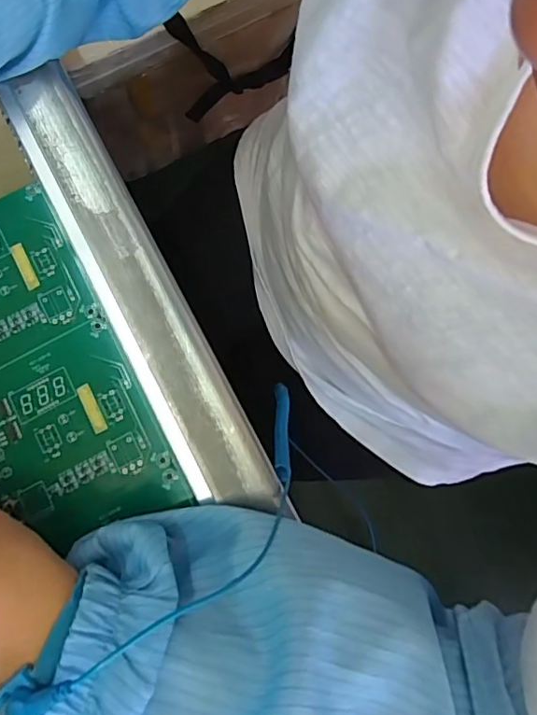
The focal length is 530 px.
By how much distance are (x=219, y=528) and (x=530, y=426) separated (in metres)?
0.172

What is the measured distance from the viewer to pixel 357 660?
297 millimetres

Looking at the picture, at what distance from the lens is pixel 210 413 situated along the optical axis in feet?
1.123

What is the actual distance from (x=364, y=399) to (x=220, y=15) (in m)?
0.465

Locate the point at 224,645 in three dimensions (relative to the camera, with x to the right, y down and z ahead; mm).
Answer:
(-26, 125, 292)

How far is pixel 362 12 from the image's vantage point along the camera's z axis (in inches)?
9.29

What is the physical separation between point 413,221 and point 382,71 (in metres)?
0.081

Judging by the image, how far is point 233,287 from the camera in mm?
593

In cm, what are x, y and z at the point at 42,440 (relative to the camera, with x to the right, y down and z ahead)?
(-14.5, 4.7, 34.1)

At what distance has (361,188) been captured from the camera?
0.302 metres

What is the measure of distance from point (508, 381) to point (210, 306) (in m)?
0.353

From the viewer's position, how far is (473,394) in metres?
0.314

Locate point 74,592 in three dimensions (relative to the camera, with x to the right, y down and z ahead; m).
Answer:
(-0.097, 0.106, 0.283)

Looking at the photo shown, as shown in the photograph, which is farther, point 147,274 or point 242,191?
point 242,191

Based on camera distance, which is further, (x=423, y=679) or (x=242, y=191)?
(x=242, y=191)

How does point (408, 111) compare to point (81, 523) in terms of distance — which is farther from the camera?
point (81, 523)

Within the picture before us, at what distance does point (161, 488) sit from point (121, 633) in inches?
3.57

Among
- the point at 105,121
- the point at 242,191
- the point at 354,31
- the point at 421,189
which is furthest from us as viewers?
the point at 105,121

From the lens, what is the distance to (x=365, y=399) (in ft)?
1.627

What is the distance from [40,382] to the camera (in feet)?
1.106

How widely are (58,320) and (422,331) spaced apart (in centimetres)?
22.2

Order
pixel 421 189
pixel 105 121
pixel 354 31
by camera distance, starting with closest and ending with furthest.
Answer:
pixel 354 31, pixel 421 189, pixel 105 121

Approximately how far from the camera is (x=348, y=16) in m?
0.240
